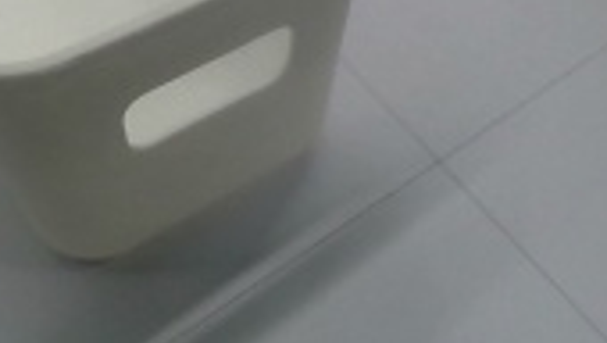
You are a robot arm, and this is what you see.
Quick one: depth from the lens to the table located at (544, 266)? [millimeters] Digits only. 216
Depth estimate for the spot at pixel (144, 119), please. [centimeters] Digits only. 23.3
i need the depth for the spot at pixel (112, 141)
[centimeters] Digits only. 15.8
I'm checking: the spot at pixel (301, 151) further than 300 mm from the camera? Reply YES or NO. NO.
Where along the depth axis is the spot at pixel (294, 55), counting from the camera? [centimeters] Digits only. 17.4
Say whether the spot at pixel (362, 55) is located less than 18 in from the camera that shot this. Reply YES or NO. YES.
